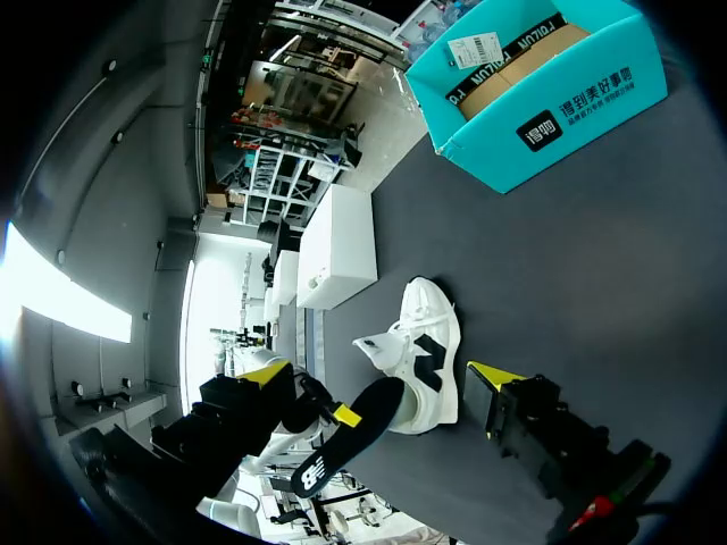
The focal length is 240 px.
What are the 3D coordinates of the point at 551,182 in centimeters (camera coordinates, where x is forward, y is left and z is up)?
(26.4, -25.3, 14.4)

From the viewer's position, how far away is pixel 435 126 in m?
0.292

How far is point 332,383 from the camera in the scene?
0.871m

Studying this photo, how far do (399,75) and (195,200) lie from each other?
4.483 metres

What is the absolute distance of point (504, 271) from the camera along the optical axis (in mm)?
334

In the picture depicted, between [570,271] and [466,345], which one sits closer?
[570,271]

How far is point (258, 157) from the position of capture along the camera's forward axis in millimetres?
2768

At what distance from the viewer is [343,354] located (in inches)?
31.76

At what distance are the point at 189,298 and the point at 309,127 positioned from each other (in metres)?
3.826

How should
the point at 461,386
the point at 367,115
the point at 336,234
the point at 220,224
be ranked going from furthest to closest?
1. the point at 220,224
2. the point at 367,115
3. the point at 336,234
4. the point at 461,386

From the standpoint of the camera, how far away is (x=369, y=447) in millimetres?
588

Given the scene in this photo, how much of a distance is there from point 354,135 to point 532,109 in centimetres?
368.5

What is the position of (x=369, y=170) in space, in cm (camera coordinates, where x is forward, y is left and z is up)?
(270.3, 13.3, 132.9)

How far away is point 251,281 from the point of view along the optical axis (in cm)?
403.9

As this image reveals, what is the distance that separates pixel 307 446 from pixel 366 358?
7.477 ft

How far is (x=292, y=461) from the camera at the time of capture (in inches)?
63.30

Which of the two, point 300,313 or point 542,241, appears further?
point 300,313

